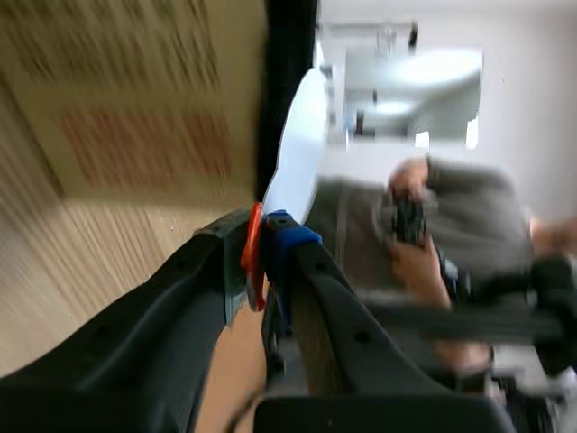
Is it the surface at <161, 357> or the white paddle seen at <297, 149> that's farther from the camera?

white paddle seen at <297, 149>

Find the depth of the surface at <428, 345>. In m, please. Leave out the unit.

0.761

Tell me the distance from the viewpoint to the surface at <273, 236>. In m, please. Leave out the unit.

0.098

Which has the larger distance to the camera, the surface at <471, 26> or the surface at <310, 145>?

surface at <471, 26>

